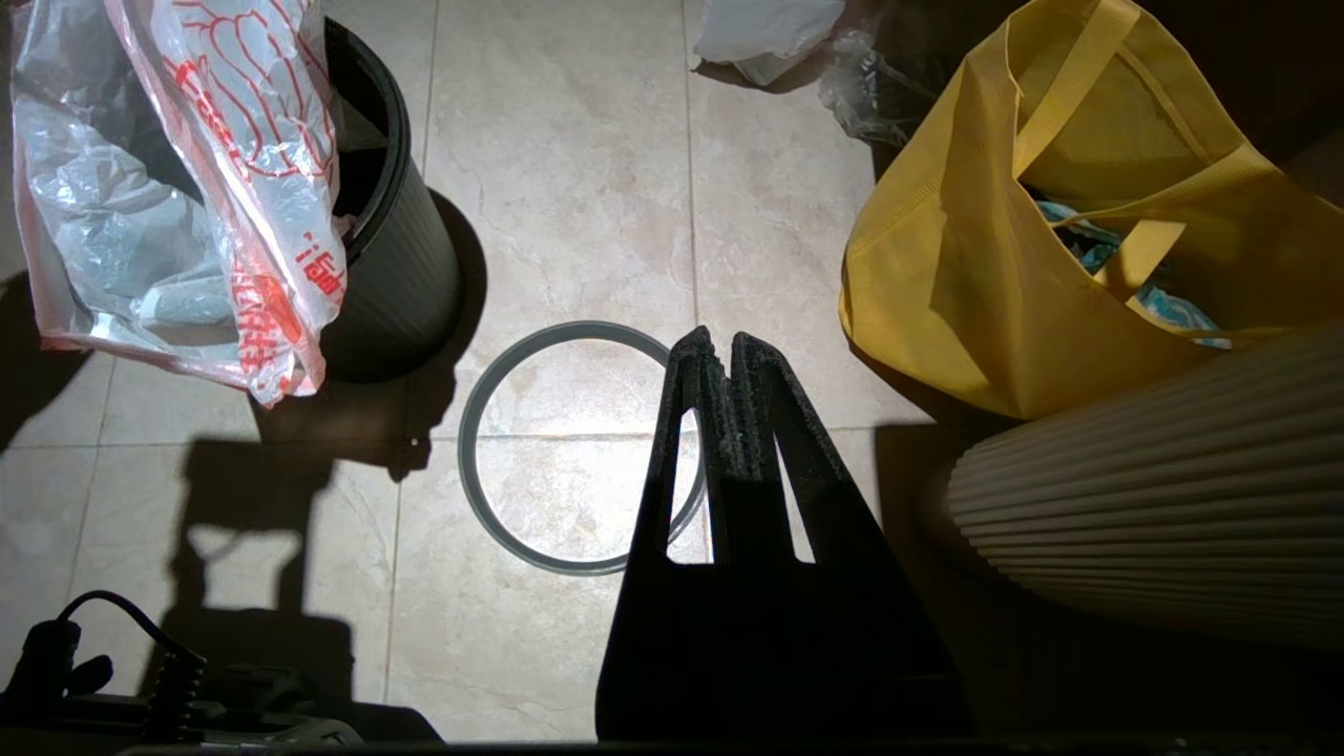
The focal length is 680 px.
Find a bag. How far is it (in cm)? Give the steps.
Location: (1079, 117)
Endpoints: (944, 391), (1227, 116)
Apparent size = √((1227 − 944)² + (391 − 116)²) = 395 px
True size ≈ 28.3 cm
Depth = focal length × true size ÷ apparent size = 680 × 28.3 ÷ 395 = 48.7 cm
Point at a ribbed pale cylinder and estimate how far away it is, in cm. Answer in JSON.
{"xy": [1150, 505], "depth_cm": 38.9}
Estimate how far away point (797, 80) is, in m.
0.806
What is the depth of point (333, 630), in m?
0.640
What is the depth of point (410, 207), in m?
0.537
